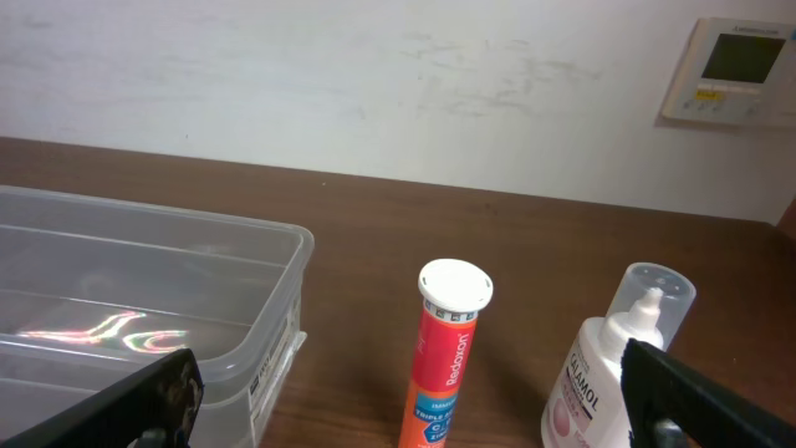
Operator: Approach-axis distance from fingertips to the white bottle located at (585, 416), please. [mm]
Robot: 84
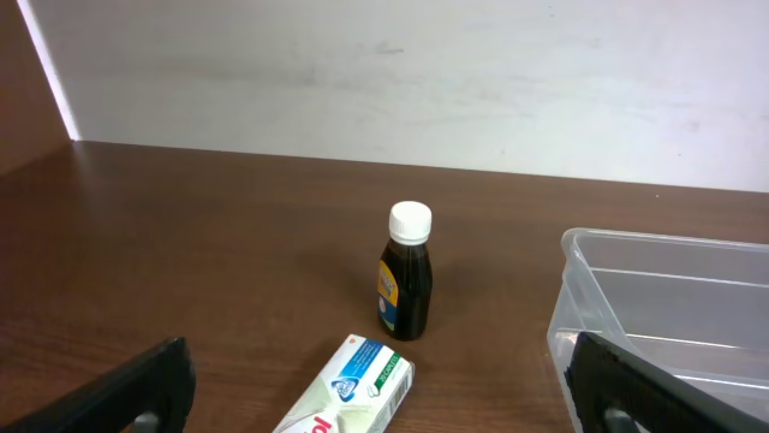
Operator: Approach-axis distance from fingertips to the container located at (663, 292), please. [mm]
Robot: 173
